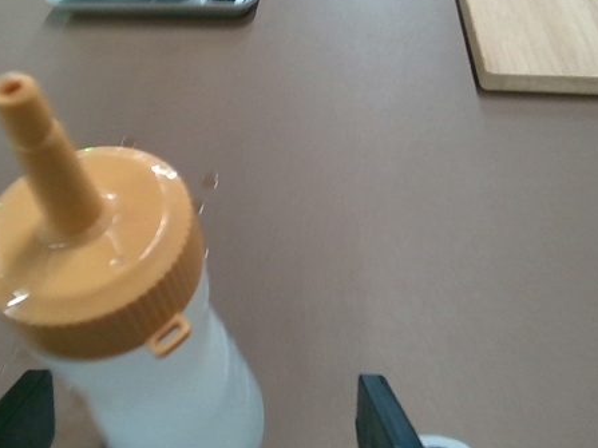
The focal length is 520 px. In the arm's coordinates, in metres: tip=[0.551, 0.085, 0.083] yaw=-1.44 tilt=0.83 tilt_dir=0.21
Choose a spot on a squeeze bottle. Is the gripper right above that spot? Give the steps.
Squeeze bottle: pixel (127, 326)
Where the gripper would land: (210, 384)
Error right in the image ≈ -0.010 m
Error up in the image ≈ -0.008 m (measured in the arm's xy plane; from this camera angle, the point appears above the landing spot)
Image right, in the arm's axes = (cos(yaw), sin(yaw)) = (cos(-1.44), sin(-1.44)) = (0.130, -0.991)
Image up, in the arm's axes = (-sin(yaw), cos(yaw)) = (0.991, 0.130)
Move = error right · image right + error up · image up = -0.010 · (0.130, -0.991) + (-0.008) · (0.991, 0.130) = (-0.009, 0.009) m
Target = tip + move = (0.551, 0.085) + (-0.009, 0.009) = (0.542, 0.094) m
Length of the move = √((-0.009)² + 0.009²) = 0.013 m
Lined up (within 0.02 m)? 0.013 < 0.02, so yes
